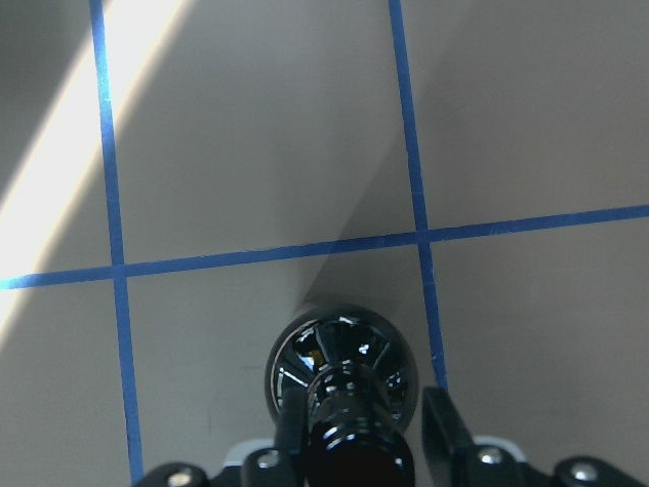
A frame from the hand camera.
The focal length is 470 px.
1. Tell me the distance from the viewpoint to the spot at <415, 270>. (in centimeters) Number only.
37.3
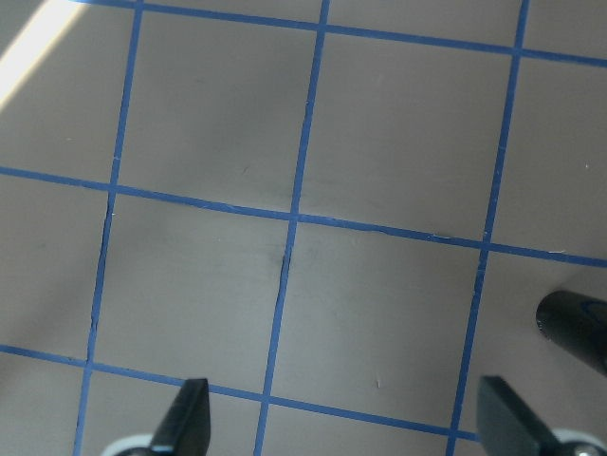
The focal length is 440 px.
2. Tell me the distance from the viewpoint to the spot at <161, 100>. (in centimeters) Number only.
56.7
